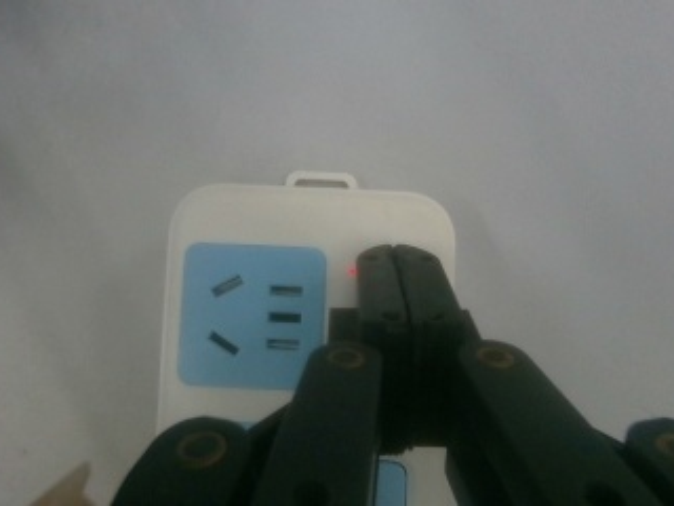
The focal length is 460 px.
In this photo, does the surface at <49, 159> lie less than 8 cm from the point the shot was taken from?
No.
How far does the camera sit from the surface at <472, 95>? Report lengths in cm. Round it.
About 14 cm.
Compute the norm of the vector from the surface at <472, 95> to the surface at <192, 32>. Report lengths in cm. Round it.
I'd say 9 cm.
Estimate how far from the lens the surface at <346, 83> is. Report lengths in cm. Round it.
About 14 cm.
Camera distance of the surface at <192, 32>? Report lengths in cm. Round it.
I'd estimate 14 cm.
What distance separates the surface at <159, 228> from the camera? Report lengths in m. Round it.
Roughly 0.14 m.
